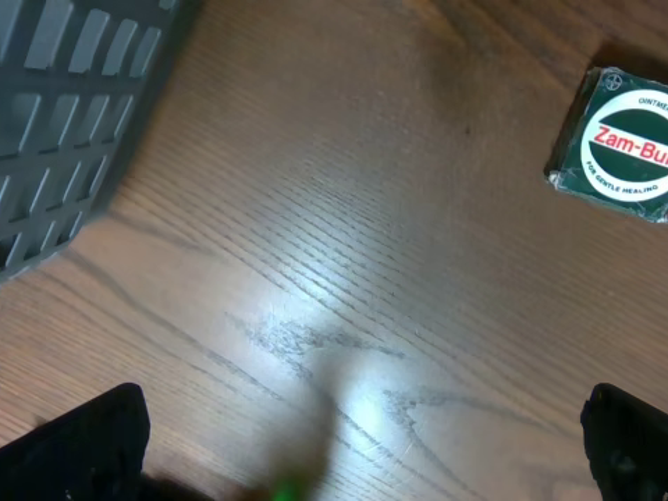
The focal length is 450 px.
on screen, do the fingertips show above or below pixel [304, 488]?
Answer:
above
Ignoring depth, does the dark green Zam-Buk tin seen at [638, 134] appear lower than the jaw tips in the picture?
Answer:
no
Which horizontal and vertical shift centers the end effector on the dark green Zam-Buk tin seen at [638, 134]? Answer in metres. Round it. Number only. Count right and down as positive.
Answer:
(0.14, -0.03)
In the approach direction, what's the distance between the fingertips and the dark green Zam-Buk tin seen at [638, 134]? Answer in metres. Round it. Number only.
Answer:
0.16
